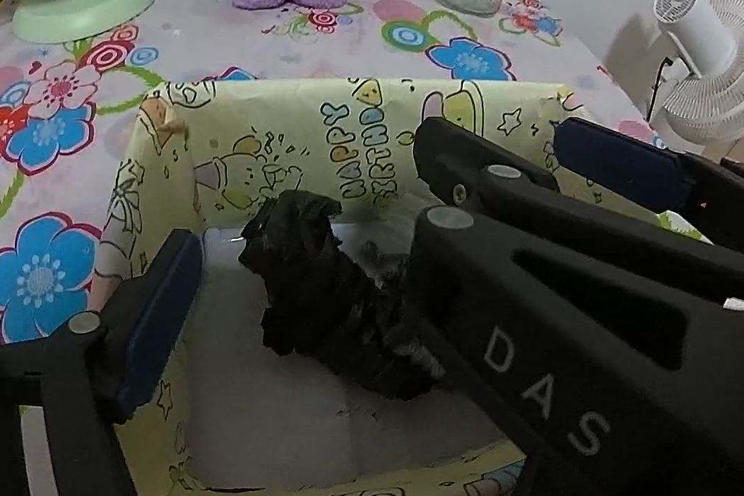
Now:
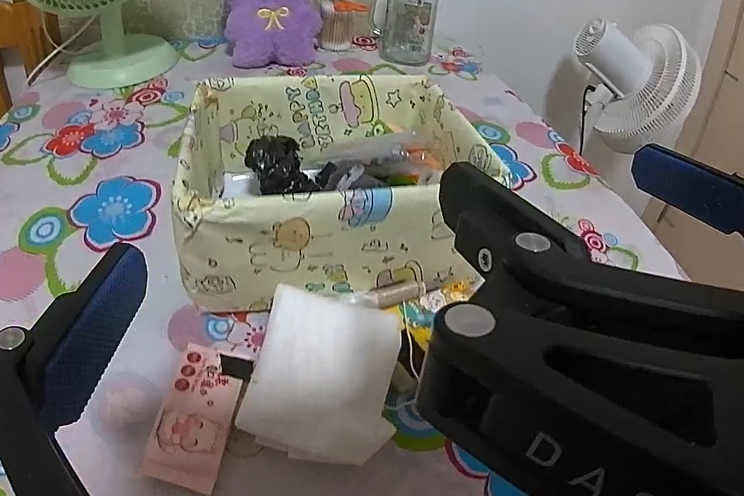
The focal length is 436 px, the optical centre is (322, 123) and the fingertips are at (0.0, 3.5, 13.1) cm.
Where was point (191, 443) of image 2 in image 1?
out of view
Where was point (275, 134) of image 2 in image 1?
[296, 186]
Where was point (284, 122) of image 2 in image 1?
[314, 161]
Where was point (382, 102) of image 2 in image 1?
[491, 129]
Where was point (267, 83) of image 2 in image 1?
[283, 95]
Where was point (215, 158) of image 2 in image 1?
[187, 214]
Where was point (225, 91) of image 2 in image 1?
[201, 108]
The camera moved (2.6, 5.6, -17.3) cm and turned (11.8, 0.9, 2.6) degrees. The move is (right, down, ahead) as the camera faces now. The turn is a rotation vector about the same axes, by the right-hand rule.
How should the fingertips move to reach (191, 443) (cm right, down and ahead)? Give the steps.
In image 1: out of view, so can't triangulate
Depth by eye ≈ 17.4 cm
Right of the camera ≈ -6.8 cm
Down from the camera ≈ 16.6 cm
Offset = (right, down, depth) − fingertips = (-6.8, 16.6, 17.4) − (0.0, 3.5, 13.1) = (-6.8, 13.1, 4.3) cm
Between the fingers? no
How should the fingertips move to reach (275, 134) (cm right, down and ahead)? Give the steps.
In image 1: (296, 186)
Lens distortion: small
Corrected for the turn = (296, 186) rotated by (-11.8, -0.9, -2.6) degrees = (293, 283)
Disparity in y = 283 − 134 = 149 px
Pixels from centre = 283 − 123 = 160 px
Depth = (focal length × move down − pixels from centre × move ahead) / disparity = (436 × 5.6 − 160 × (-17.3)) / 149 = (2441.6 − (-2768)) / 149 = 5209.6 / 149 = 35.0 cm
Right of the camera = (x − centre x) × depth / focal length = (275 − 322) × 35.0 / 436 = -3.8 cm
Down from the camera = (y − centre y) × depth / focal length = (134 − 123) × 35.0 / 436 = 0.9 cm
Offset = (right, down, depth) − fingertips = (-3.8, 0.9, 35.0) − (0.0, 3.5, 13.1) = (-3.8, -2.6, 21.9) cm
Between the fingers? no
